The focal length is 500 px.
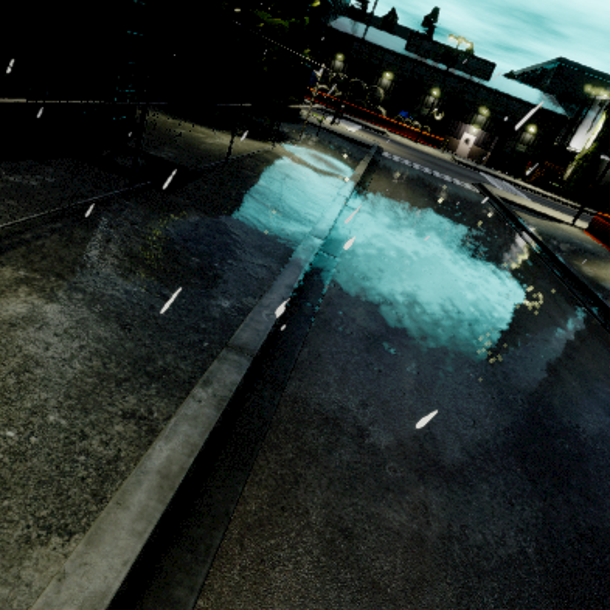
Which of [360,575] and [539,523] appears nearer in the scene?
[360,575]

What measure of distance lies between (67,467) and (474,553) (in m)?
3.32

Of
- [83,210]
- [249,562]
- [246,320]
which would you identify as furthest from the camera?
[83,210]

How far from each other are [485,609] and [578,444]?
11.8 feet

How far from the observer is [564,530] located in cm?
472

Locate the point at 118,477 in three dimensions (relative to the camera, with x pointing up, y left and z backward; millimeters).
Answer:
(-1329, 1435, -3666)

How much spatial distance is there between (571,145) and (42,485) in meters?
66.5

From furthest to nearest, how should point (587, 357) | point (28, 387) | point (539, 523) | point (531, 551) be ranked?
1. point (587, 357)
2. point (539, 523)
3. point (531, 551)
4. point (28, 387)

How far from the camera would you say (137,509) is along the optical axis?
2.93 metres

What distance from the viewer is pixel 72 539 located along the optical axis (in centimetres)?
310

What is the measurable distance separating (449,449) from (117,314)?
3.88 metres

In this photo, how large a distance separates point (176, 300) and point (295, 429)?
2619mm

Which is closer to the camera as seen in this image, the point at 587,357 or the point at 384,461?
the point at 384,461

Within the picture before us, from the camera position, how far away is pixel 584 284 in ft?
49.2

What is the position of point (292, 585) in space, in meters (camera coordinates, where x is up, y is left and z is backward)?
(-1.87, 0.08, -3.16)

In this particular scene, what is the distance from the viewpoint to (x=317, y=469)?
168 inches

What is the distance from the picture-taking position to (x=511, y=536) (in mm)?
4372

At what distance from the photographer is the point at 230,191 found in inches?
453

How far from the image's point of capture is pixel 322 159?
21.3 m

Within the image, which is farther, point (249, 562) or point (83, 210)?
point (83, 210)

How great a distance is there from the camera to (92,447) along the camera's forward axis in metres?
3.82

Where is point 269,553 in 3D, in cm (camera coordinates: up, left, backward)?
(-173, 25, -332)

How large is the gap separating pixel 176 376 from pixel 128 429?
96 cm
